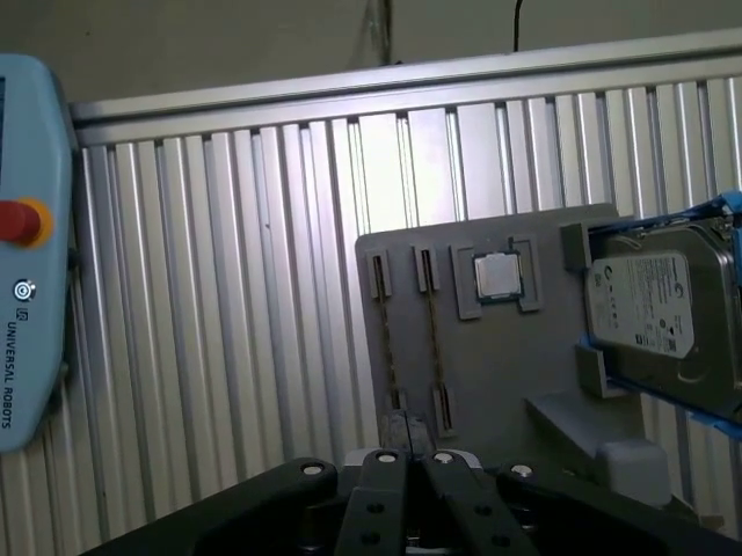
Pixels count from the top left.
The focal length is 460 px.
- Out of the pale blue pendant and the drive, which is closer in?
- the drive
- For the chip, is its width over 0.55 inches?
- yes
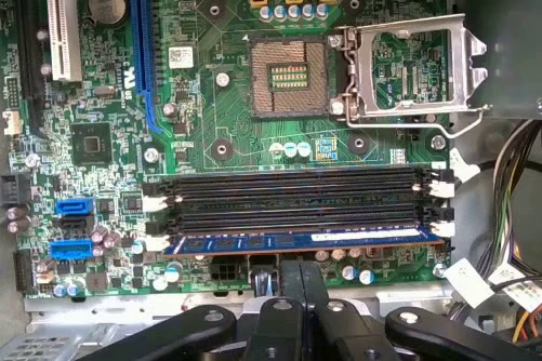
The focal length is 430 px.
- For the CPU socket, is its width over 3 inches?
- no
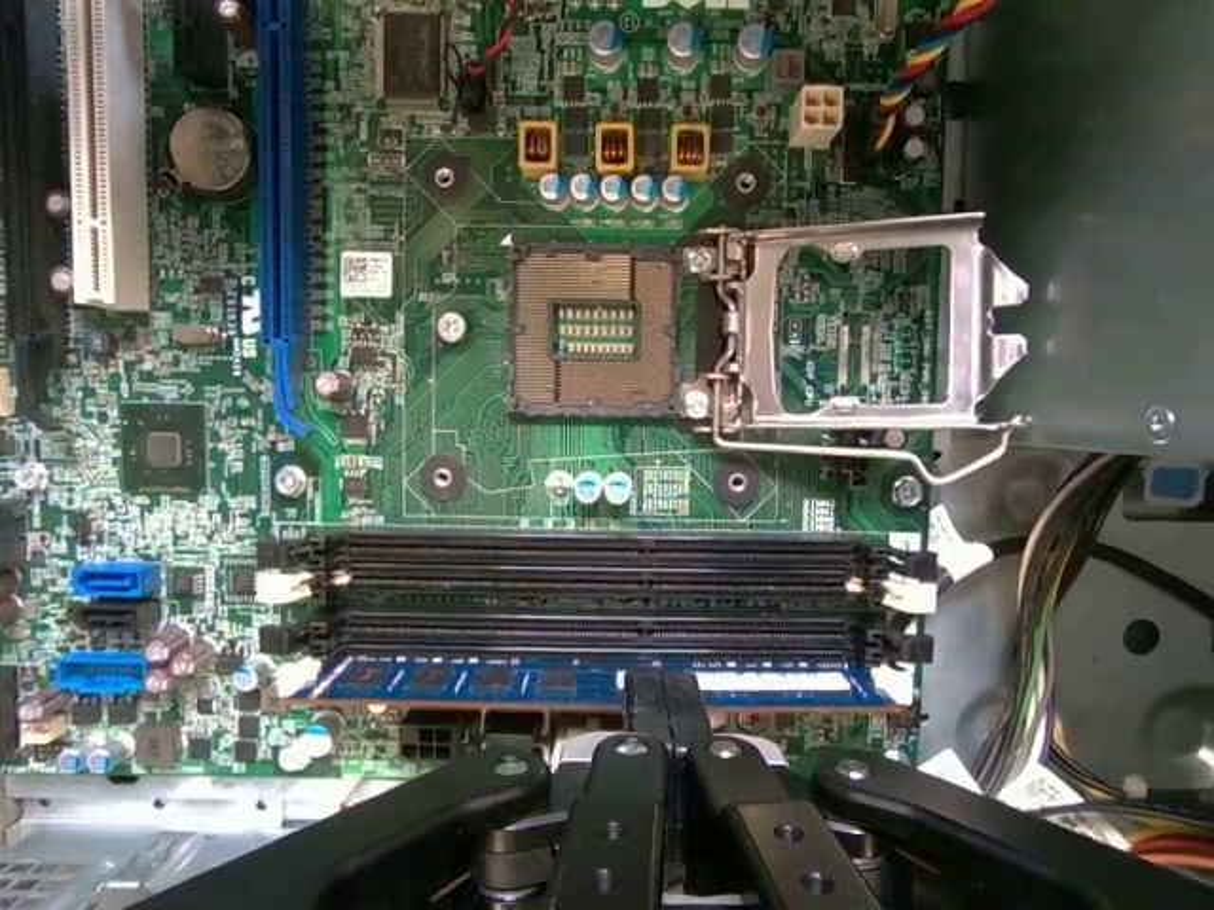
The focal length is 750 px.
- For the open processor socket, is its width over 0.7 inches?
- yes
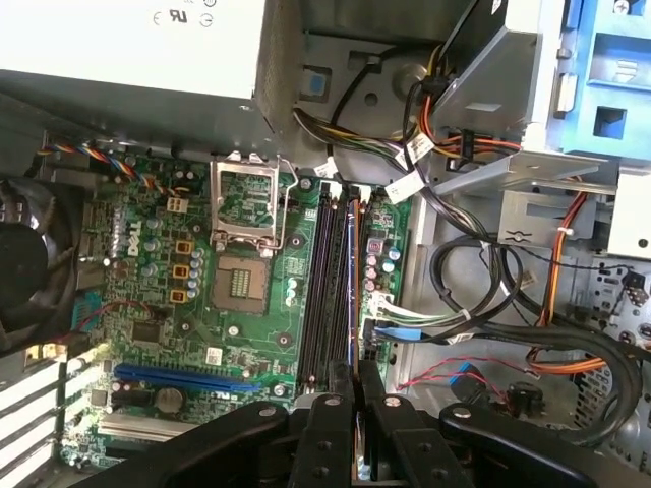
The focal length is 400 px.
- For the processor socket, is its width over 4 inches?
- no
